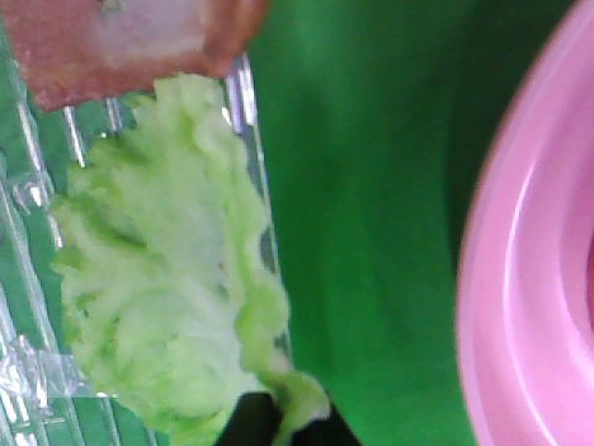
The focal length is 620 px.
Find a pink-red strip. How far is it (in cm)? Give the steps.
Position in the image: (118, 45)
Edges: (13, 53), (243, 53)
Apparent size = 243 - 13 = 230 px
Physical size ~ 5.4 cm
Depth = focal length * physical size / apparent size = 620 * 5.4 / 230 = 14.6 cm
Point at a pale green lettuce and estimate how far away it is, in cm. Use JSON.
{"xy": [161, 281], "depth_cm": 15.1}
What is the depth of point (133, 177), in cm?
14.5
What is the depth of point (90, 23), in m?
0.144
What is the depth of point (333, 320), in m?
0.169
